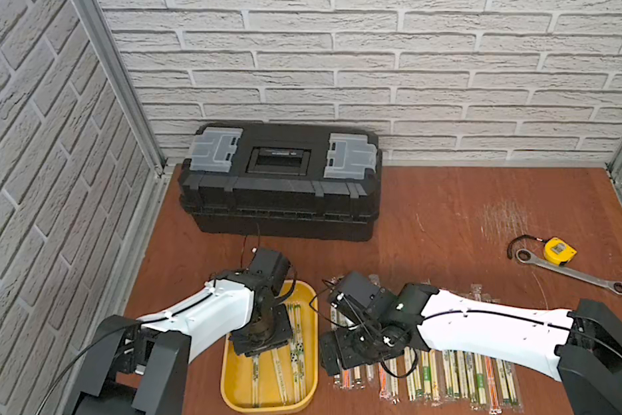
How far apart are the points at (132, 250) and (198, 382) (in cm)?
40.1
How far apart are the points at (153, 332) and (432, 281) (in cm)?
63.0
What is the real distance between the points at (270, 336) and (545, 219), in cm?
68.9
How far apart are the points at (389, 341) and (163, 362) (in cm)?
27.6
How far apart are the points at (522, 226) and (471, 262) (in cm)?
16.3
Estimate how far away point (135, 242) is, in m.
1.137
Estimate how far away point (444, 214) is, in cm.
113.8
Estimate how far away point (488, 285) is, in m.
1.012
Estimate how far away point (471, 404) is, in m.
0.860
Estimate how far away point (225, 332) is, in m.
0.613
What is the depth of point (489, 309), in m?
0.571
